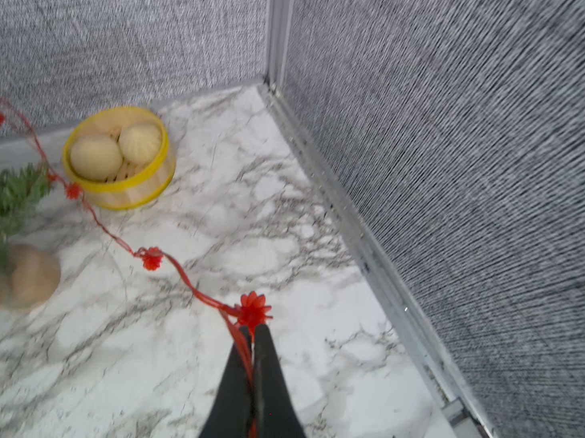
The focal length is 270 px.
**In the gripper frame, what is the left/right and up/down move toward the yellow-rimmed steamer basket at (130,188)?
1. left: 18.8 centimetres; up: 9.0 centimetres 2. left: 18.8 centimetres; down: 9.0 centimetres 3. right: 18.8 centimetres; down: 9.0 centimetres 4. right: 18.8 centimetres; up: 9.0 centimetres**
2. left: 18.8 centimetres; down: 9.0 centimetres

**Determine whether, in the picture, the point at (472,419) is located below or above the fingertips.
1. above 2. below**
2. below

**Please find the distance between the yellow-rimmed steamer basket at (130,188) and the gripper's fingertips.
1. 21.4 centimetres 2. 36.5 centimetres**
2. 36.5 centimetres

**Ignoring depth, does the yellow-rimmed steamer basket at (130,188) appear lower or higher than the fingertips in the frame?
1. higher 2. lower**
1. higher

